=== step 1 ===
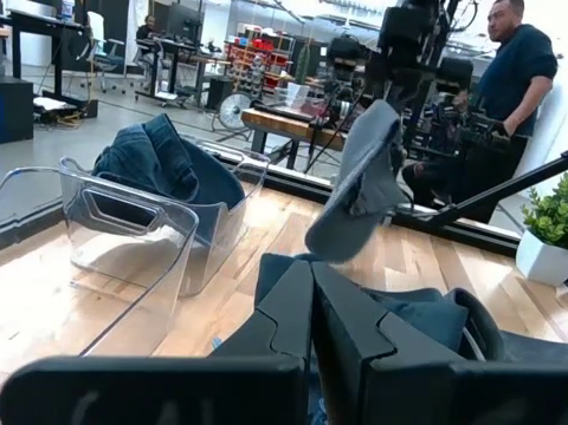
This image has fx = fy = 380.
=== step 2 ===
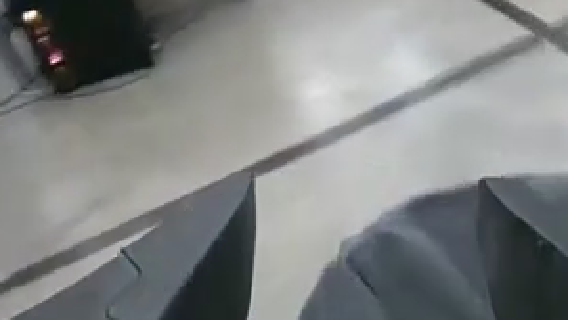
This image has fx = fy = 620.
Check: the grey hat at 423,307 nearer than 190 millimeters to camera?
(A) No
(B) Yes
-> A
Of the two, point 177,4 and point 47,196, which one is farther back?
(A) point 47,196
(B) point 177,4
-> B
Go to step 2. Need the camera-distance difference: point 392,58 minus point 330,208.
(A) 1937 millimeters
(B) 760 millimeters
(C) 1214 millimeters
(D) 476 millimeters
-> D
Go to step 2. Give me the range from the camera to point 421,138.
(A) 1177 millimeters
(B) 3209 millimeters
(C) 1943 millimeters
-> C
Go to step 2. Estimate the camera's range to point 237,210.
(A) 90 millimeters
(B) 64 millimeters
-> A
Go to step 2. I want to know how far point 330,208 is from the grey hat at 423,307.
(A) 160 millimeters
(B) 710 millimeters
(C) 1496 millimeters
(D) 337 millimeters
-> C
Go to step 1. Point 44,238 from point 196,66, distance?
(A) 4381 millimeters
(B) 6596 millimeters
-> A
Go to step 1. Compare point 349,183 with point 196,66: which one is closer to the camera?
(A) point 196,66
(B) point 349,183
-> B
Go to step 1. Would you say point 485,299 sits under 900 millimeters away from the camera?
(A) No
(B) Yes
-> B
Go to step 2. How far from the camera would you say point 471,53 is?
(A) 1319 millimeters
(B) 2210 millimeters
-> B
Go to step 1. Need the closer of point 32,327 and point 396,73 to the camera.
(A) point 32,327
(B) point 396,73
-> A
